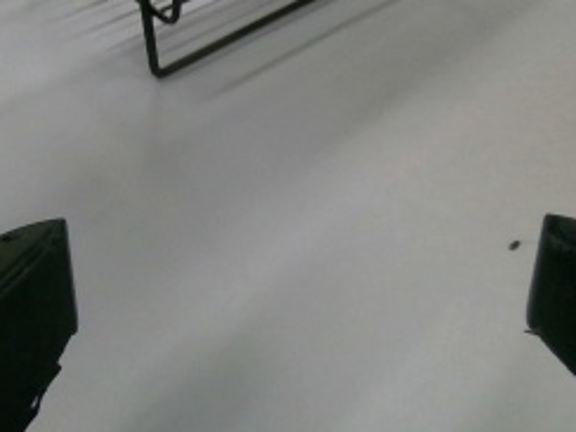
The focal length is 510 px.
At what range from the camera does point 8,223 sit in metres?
0.176

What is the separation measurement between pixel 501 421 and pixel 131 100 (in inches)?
7.20

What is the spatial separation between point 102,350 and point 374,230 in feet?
0.337

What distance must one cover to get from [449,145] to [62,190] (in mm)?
158

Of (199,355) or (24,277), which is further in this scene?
(199,355)

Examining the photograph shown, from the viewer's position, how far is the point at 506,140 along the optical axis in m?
0.228

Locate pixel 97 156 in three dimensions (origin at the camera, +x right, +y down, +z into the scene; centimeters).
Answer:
(-7.6, -2.3, 19.8)

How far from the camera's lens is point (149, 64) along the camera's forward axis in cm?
22.0

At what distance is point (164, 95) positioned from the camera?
22.3 centimetres

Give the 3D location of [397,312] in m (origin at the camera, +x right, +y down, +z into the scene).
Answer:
(0.036, 0.032, 0.173)

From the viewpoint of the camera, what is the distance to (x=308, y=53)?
0.822ft

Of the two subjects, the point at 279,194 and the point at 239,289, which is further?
the point at 279,194

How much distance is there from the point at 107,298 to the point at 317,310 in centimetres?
6.9

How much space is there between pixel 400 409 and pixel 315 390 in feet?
0.083

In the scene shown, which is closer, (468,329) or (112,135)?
(468,329)

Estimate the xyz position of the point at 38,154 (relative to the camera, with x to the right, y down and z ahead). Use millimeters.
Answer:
(-99, -24, 195)

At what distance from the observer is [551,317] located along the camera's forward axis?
9.1 centimetres

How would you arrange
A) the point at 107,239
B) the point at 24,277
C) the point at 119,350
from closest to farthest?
1. the point at 24,277
2. the point at 119,350
3. the point at 107,239

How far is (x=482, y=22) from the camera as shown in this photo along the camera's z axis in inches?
11.09

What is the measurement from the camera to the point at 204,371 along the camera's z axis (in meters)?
0.154

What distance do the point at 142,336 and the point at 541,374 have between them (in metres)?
0.125

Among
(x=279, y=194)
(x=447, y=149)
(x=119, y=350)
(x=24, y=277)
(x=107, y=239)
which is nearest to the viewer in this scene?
(x=24, y=277)

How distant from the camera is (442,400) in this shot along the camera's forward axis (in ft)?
0.516
